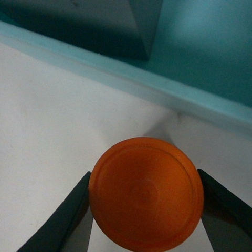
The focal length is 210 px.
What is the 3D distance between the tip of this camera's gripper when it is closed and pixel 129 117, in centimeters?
7.4

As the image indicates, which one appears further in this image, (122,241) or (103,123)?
(103,123)

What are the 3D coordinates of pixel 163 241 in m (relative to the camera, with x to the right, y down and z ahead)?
(0.015, 0.046, 0.082)

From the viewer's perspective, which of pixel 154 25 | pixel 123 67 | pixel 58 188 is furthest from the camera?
pixel 58 188

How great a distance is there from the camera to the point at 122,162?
0.09 m

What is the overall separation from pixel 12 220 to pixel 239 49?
233mm

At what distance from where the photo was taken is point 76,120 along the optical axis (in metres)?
0.17

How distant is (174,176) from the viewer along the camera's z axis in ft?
0.28

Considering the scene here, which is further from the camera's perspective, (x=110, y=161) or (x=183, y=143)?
(x=183, y=143)

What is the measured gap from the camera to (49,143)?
178 millimetres

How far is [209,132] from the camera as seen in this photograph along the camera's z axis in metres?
0.16

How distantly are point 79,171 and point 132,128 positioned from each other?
57 mm

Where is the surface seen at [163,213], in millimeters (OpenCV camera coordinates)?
(15, 35, 83)

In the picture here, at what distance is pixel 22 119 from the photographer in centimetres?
18.5

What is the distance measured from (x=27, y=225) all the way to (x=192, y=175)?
6.41 inches

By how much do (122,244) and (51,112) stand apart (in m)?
0.13

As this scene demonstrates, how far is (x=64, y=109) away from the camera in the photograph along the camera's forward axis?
0.18 meters

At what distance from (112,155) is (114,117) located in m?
0.08

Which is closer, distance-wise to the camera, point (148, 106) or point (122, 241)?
point (122, 241)

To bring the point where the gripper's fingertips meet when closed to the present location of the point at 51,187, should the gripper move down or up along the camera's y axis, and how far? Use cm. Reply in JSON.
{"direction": "down", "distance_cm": 2.9}

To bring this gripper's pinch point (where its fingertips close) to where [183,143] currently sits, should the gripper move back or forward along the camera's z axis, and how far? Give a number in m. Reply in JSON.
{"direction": "forward", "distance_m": 0.059}

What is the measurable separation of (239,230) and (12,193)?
0.18m

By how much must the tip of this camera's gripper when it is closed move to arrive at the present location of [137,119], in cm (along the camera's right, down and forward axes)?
(0.5, -2.9, 6.6)

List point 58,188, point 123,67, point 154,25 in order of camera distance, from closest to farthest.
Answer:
point 123,67, point 154,25, point 58,188

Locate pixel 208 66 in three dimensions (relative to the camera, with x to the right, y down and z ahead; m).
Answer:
(0.060, -0.044, 0.156)

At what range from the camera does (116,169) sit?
0.09m

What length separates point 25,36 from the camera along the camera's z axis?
0.07 m
